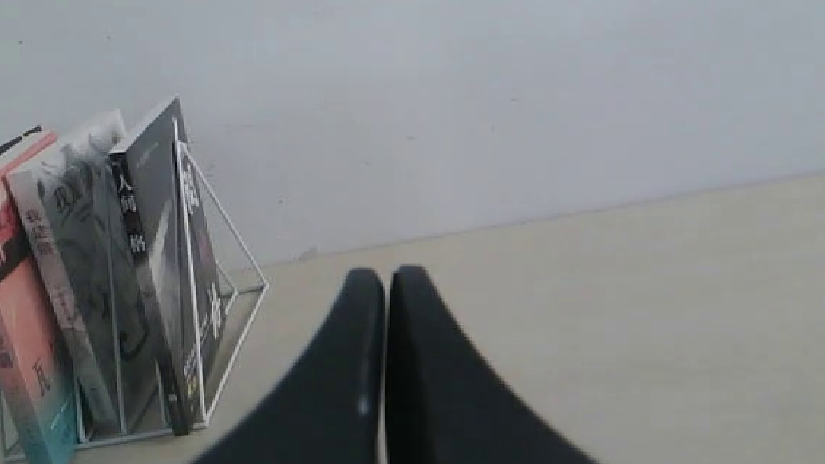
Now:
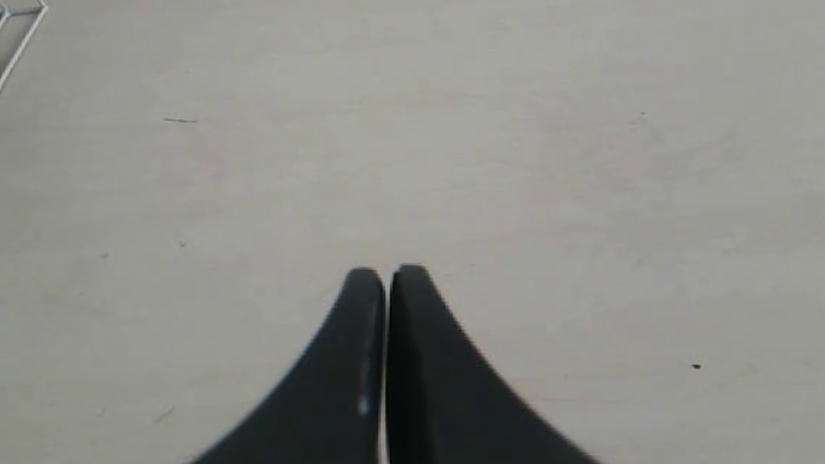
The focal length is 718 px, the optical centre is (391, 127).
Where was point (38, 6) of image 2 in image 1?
[261, 284]
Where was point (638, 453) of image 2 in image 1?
out of view
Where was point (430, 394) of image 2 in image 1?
on the gripper
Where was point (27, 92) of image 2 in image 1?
[252, 371]
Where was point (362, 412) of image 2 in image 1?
on the gripper
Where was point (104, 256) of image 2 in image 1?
out of view
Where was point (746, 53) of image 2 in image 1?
out of view
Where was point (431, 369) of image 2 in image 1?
on the gripper
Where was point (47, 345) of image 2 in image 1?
out of view
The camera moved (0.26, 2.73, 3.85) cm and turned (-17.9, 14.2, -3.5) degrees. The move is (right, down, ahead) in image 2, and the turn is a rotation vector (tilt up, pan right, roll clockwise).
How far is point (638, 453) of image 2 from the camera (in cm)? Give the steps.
Match in image 1: out of view, so can't triangulate
Estimated depth ≈ 26.8 cm
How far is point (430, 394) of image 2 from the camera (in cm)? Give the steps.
Match in image 1: it moves with the camera, so can't triangulate
Estimated depth ≈ 8.0 cm
